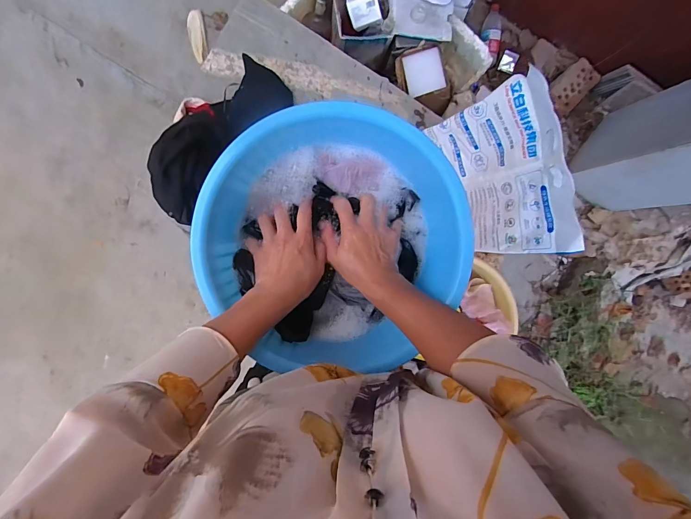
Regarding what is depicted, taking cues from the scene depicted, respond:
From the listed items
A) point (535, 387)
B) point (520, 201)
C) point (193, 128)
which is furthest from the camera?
point (193, 128)

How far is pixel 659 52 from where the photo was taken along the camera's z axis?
3.929 ft

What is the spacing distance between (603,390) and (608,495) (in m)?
1.963

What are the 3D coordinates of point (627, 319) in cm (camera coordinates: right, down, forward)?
(140.3, 29.8, 179.0)

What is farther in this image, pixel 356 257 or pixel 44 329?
pixel 44 329

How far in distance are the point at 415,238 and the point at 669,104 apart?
120.2 centimetres

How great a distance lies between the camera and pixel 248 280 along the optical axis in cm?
51.6

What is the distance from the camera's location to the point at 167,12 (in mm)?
1336

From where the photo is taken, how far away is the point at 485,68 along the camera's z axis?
47.31 inches

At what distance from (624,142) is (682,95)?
0.658ft

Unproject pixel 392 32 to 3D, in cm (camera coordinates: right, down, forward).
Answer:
(14.0, -67.2, 106.5)

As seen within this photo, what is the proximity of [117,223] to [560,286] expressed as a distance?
189.1 cm

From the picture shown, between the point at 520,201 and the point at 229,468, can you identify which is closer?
the point at 229,468

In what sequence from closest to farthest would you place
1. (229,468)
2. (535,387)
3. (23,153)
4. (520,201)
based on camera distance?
(229,468) < (535,387) < (520,201) < (23,153)

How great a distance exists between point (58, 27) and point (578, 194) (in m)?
2.148

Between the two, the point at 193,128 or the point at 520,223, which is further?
the point at 193,128

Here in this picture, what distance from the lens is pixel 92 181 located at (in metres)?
1.377

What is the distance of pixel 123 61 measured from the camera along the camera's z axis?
135.1 cm

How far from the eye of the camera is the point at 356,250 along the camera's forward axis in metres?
0.499

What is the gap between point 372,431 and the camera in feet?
0.941

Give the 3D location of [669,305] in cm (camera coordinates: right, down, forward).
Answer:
(166.5, 23.7, 185.1)

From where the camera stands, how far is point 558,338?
1.671 meters

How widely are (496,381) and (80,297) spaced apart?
5.165 feet
